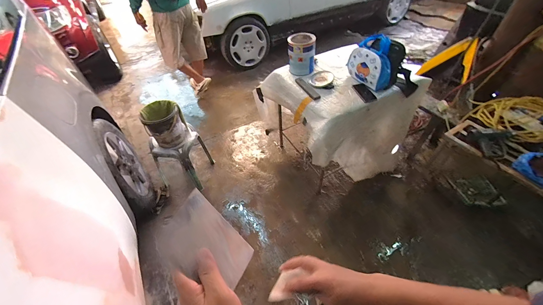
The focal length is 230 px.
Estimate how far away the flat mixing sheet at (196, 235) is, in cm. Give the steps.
Edge pixels: (170, 218), (240, 279)
Actual size ≈ 13.0 cm
Apparent size = √((240 - 170)² + (279 - 218)²) = 93 px
Distance from the camera = focal length × actual size / apparent size = 230 × 13.0 / 93 = 32.2 cm
